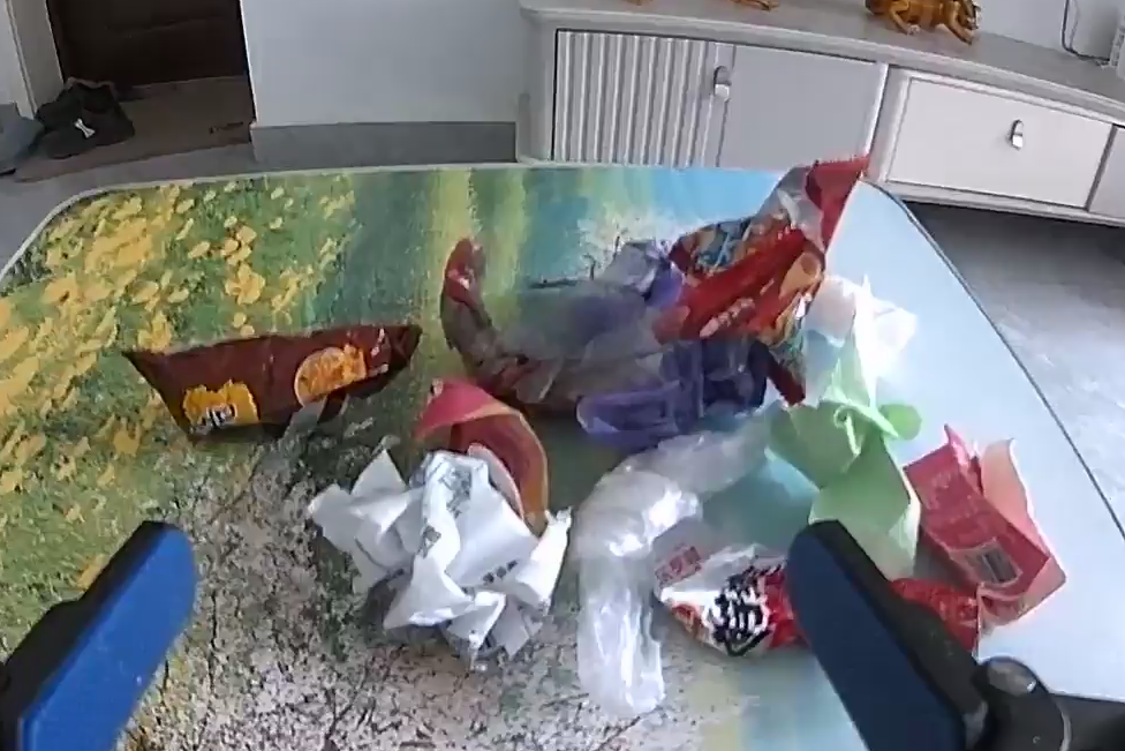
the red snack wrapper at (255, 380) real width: 3.3 cm.
